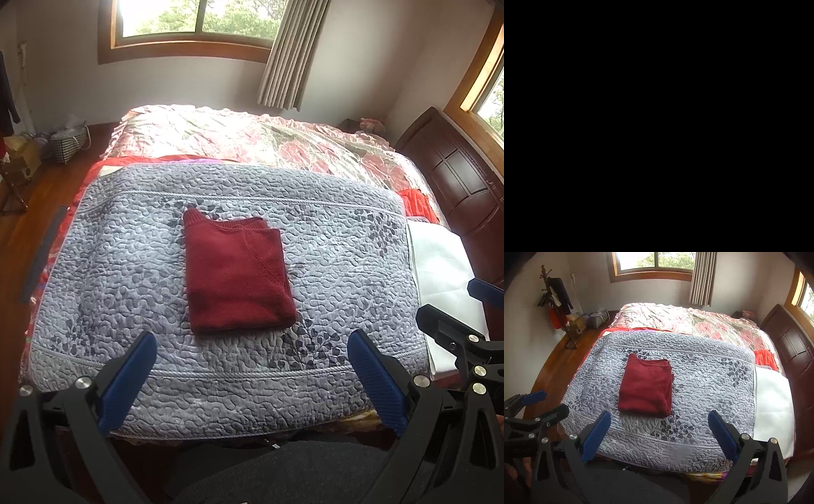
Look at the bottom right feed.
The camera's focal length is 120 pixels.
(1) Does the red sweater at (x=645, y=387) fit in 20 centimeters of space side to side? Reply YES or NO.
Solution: NO
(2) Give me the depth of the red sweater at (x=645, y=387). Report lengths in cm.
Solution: Roughly 51.8 centimeters.
